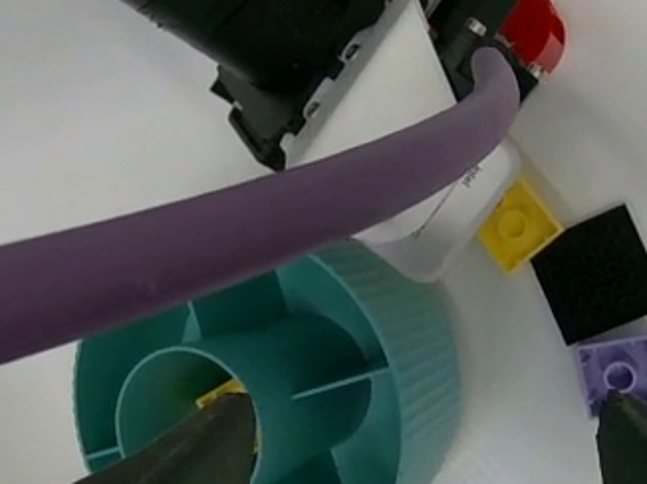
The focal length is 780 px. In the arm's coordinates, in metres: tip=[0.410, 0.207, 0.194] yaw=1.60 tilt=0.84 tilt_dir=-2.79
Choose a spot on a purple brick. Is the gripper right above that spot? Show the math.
Purple brick: pixel (620, 363)
Spot straight below the gripper: (584, 312)
Gap right in the image ≈ 0.017 m
Gap up in the image ≈ -0.020 m
Image right, in the arm's axes = (cos(yaw), sin(yaw)) = (cos(1.60), sin(1.60)) = (-0.029, 1.000)
Image up, in the arm's axes = (-sin(yaw), cos(yaw)) = (-1.000, -0.029)
Move = gap right × image right + gap up × image up = 0.017 × (-0.029, 1.000) + (-0.020) × (-1.000, -0.029) = (0.020, 0.018) m
New position = tip + move = (0.410, 0.207) + (0.020, 0.018) = (0.430, 0.225) m
Length of the move = √(0.020² + 0.018²) = 0.027 m
Lined up (within 0.02 m)? 0.027 ≥ 0.02, so no
